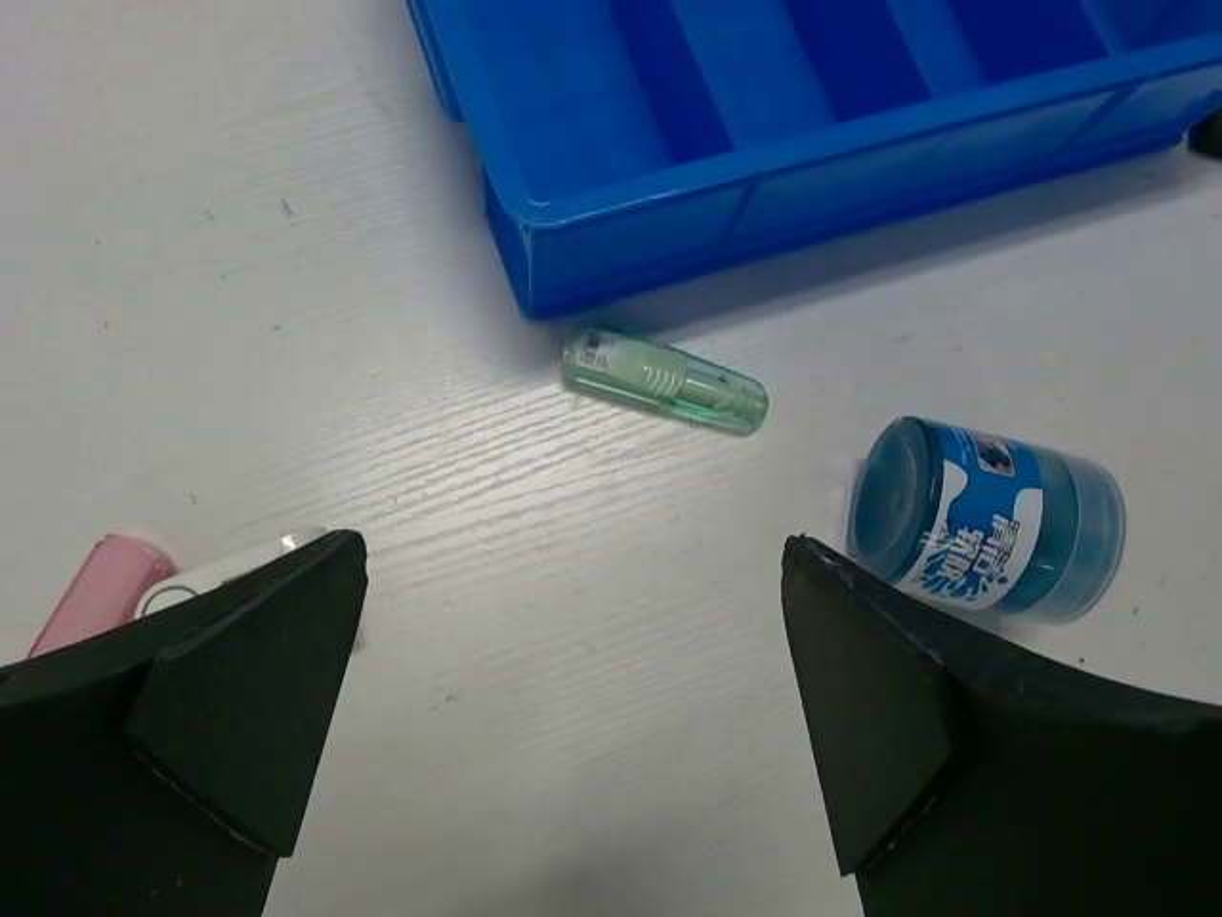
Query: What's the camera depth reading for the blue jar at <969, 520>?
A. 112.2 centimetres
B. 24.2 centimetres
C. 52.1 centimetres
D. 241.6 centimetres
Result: B.
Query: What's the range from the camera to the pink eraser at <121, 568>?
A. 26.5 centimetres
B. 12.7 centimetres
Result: A.
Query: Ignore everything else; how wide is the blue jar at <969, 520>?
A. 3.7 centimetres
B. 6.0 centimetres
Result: B.
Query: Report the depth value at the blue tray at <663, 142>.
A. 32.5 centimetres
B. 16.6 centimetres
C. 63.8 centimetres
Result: A.
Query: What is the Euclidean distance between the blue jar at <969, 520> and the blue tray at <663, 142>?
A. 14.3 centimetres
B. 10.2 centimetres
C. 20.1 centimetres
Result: C.
